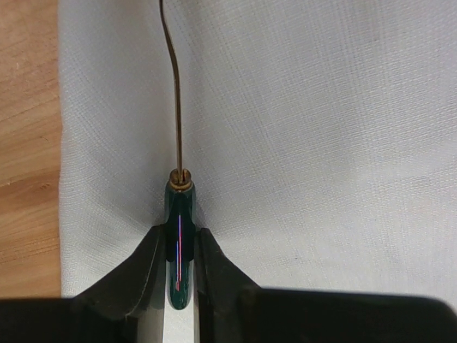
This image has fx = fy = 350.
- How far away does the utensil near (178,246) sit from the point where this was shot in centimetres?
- 14.0 cm
